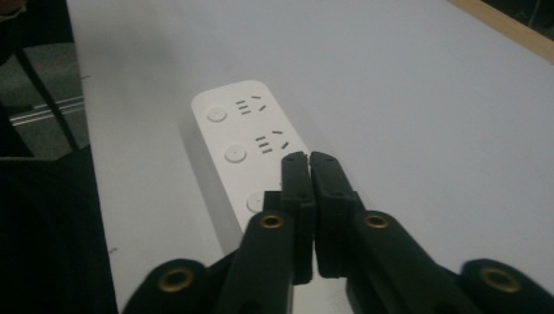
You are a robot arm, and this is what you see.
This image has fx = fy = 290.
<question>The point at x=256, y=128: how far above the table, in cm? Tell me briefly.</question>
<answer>Its height is 3.2 cm.</answer>
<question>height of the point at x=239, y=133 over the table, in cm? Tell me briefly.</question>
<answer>It's 3.2 cm up.</answer>
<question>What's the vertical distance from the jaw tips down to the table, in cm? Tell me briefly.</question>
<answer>I'd estimate 10.4 cm.</answer>
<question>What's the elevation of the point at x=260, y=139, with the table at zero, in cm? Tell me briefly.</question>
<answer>It's 3.2 cm up.</answer>
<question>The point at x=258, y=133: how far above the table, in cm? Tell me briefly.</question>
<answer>Its height is 3.2 cm.</answer>
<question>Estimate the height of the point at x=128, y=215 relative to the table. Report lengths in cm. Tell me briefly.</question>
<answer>Its height is 0.0 cm.</answer>
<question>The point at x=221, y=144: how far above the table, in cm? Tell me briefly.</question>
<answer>It's 3.2 cm up.</answer>
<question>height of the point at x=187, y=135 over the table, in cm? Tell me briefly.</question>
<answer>Its height is 0.0 cm.</answer>
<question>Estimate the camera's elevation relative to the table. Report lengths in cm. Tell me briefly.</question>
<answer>It's 19.9 cm up.</answer>
